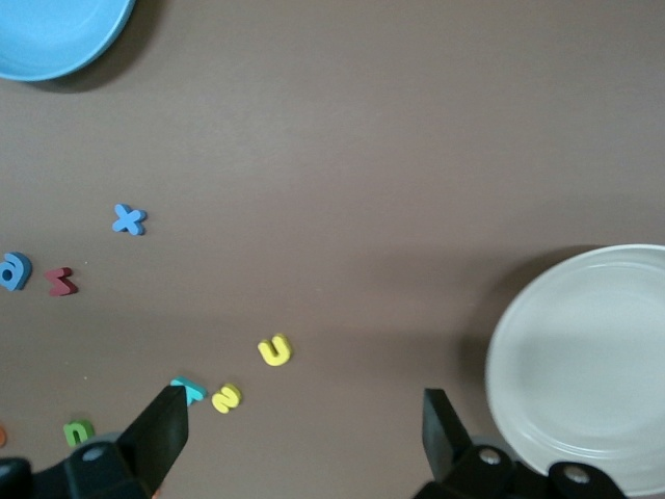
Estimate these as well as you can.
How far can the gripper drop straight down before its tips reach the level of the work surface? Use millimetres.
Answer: 178 millimetres
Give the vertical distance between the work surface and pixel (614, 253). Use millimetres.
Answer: 18 millimetres
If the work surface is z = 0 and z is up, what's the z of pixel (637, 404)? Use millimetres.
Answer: 0 millimetres
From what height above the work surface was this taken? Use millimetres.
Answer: 328 millimetres
